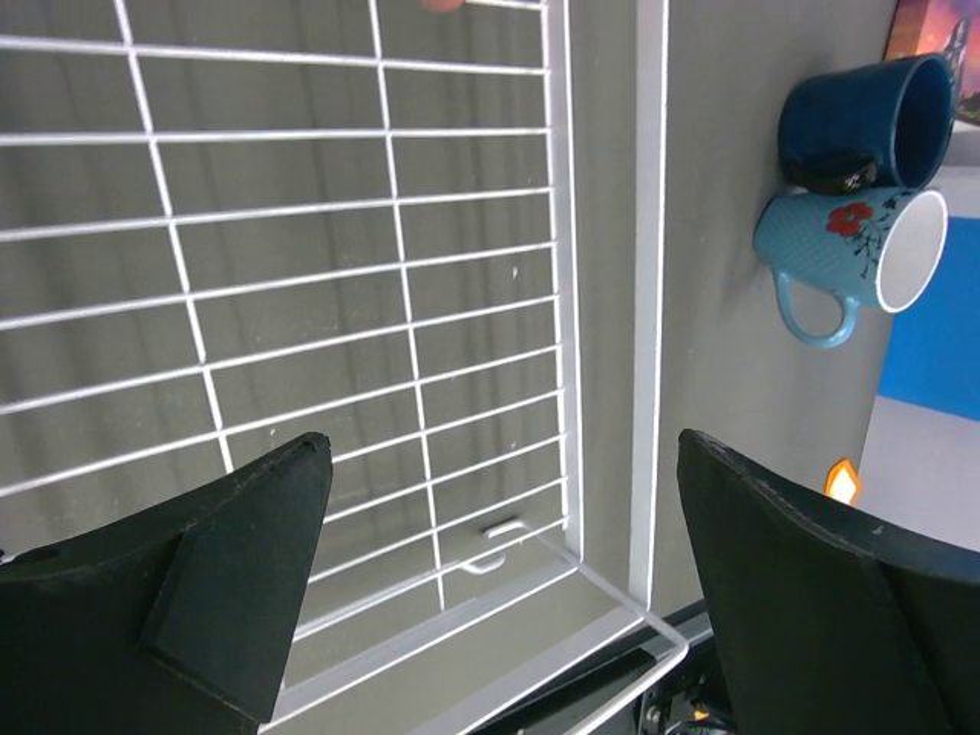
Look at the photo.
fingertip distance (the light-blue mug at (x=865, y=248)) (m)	0.351
